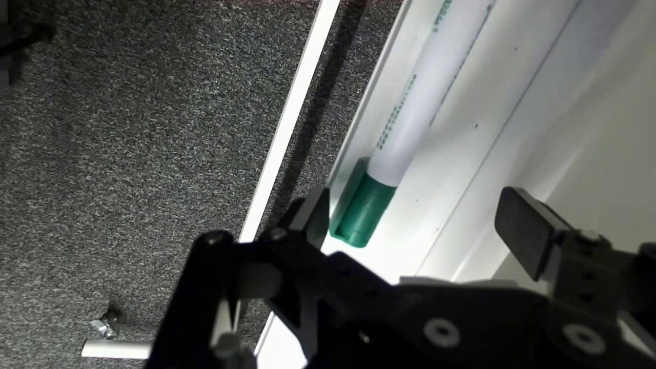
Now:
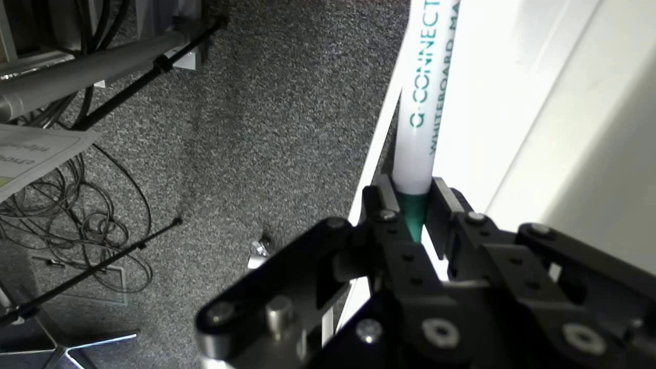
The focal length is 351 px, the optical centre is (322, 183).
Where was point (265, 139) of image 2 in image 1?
[112, 189]
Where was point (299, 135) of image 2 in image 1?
[160, 186]
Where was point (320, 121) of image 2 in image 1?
[189, 170]
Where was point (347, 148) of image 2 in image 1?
[223, 203]
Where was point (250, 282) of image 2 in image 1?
on the gripper
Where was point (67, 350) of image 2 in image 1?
out of view
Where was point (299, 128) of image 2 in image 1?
[161, 178]
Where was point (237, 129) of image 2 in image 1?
[70, 175]
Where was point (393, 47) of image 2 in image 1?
[280, 94]
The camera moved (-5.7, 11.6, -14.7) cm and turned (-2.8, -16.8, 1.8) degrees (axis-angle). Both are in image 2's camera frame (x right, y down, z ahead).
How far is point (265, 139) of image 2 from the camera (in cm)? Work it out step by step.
Match in image 1: (112, 189)
Lens distortion: small
With the camera's turn undone = (112, 189) rotated by (2.8, 16.8, -1.8) degrees = (234, 176)
Shift in y = 176 - 139 = 37 px
Pixels from centre = 176 - 183 = -7 px
Depth = (focal length * move down - pixels from centre * move ahead) / shift = (351 * 11.6 - (-7) * (-14.7)) / 37 = (4071.6 - 102.9) / 37 = 3968.7 / 37 = 107.3 cm
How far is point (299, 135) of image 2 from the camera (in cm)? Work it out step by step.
Match in image 1: (160, 186)
Lens distortion: small
With the camera's turn undone = (160, 186) rotated by (2.8, 16.8, -1.8) degrees = (273, 172)
Shift in y = 172 - 135 = 37 px
Pixels from centre = 172 - 183 = -11 px
Depth = (focal length * move down - pixels from centre * move ahead) / shift = (351 * 11.6 - (-11) * (-14.7)) / 37 = (4071.6 - 161.7) / 37 = 3909.9 / 37 = 105.7 cm
